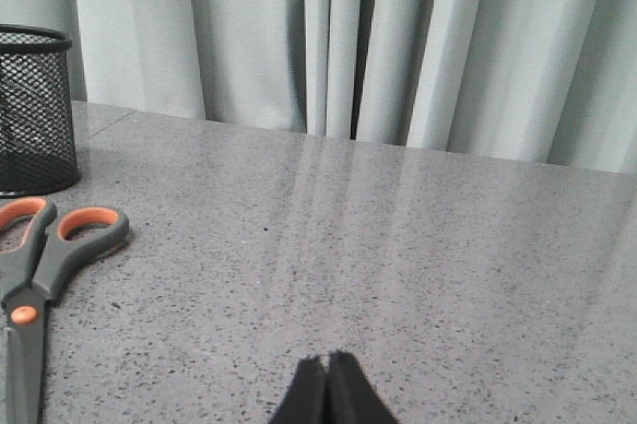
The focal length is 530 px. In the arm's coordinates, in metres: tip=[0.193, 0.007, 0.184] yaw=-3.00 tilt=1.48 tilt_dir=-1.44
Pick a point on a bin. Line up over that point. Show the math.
Bin: at (24, 110)
Where the gripper would land: below the picture
Offset right in the picture ≈ -0.192 m
Offset up in the picture ≈ 0.267 m
Picture right, in the arm's axes = (cos(yaw), sin(yaw)) = (cos(-3.00), sin(-3.00)) = (-0.990, -0.141)
Picture up, in the arm's axes = (-sin(yaw), cos(yaw)) = (0.141, -0.990)
Move = offset right × picture right + offset up × picture up = -0.192 × (-0.990, -0.141) + 0.267 × (0.141, -0.990) = (0.228, -0.237) m
Goal = tip + move = (0.193, 0.007) + (0.228, -0.237) = (0.421, -0.230) m
Distance to move = √(0.228² + (-0.237)²) = 0.329 m
Lined up already (within 0.02 m)? 0.329 ≥ 0.02, so no
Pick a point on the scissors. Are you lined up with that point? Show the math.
Scissors: at (30, 294)
Where the gripper would land: below the picture
Offset right in the picture ≈ -0.132 m
Offset up in the picture ≈ 0.128 m
Picture right, in the arm's axes = (cos(yaw), sin(yaw)) = (cos(-3.00), sin(-3.00)) = (-0.990, -0.141)
Picture up, in the arm's axes = (-sin(yaw), cos(yaw)) = (0.141, -0.990)
Move = offset right × picture right + offset up × picture up = -0.132 × (-0.990, -0.141) + 0.128 × (0.141, -0.990) = (0.149, -0.108) m
Goal = tip + move = (0.193, 0.007) + (0.149, -0.108) = (0.342, -0.101) m
Distance to move = √(0.149² + (-0.108)²) = 0.184 m
Lined up (within 0.02 m)? 0.184 ≥ 0.02, so no
